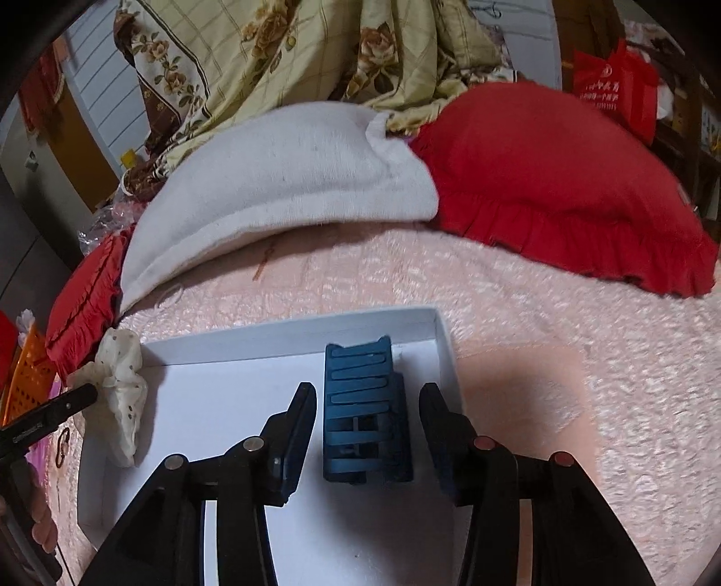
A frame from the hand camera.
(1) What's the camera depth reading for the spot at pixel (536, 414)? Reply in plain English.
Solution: 12.2 centimetres, roughly.
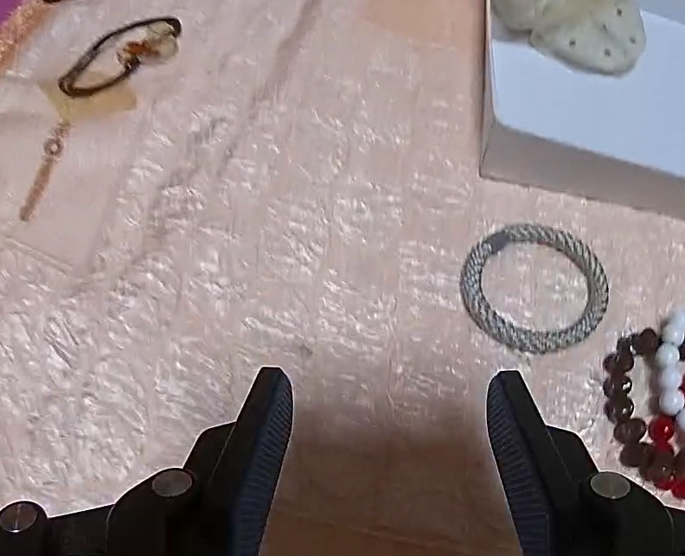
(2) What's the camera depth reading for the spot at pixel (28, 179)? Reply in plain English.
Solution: 22.7 centimetres, roughly.
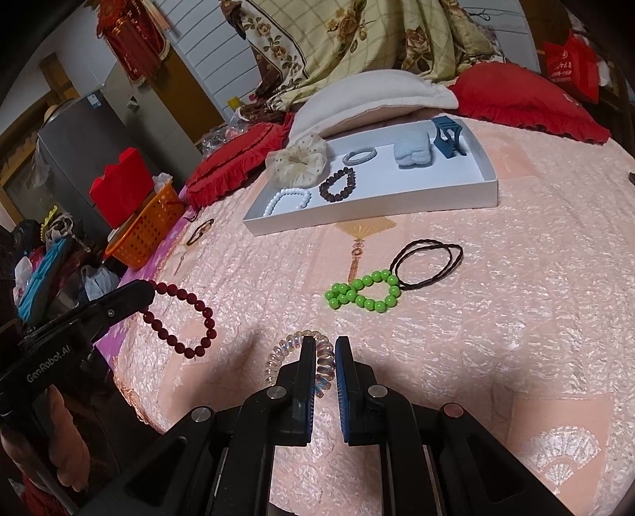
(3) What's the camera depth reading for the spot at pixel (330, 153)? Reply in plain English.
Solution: 41.5 centimetres, roughly.
